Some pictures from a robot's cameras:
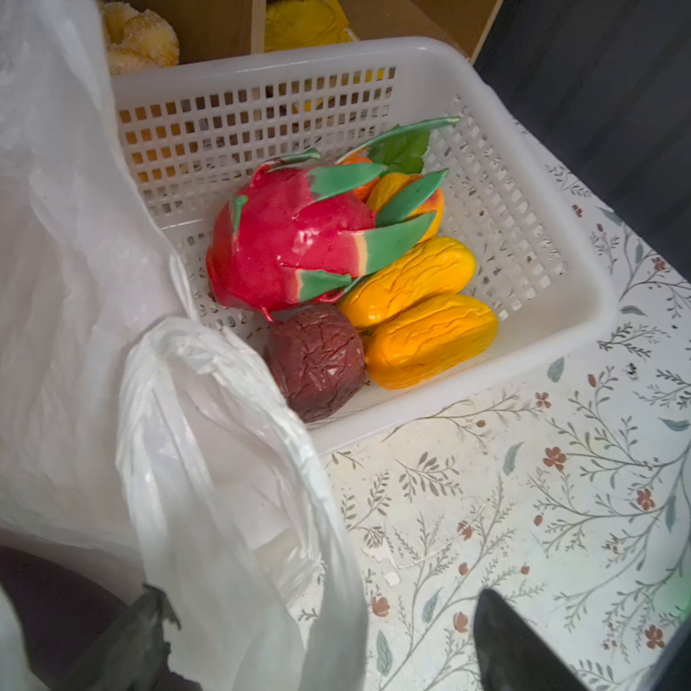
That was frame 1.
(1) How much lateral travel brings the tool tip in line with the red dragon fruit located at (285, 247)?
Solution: Left 1.5 cm
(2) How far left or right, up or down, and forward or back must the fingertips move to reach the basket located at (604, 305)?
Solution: Right 18.6 cm, up 0.6 cm and forward 19.2 cm
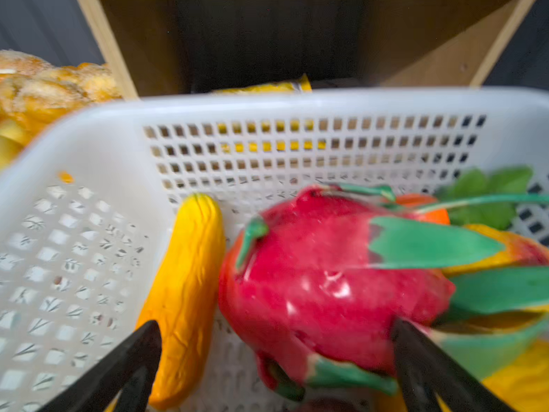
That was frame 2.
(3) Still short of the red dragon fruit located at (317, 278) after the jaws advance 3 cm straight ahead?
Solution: No
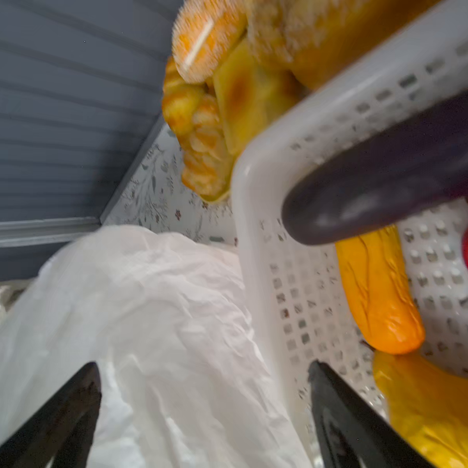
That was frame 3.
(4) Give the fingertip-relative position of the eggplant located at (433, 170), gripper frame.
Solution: Right 11.5 cm, up 5.3 cm and forward 6.6 cm
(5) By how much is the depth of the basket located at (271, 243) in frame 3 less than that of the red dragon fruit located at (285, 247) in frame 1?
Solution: 7.4 cm
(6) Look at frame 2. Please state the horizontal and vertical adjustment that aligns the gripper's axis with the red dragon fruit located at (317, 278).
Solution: Right 1.8 cm and up 1.4 cm
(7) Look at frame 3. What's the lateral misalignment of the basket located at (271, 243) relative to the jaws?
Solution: Right 5.1 cm
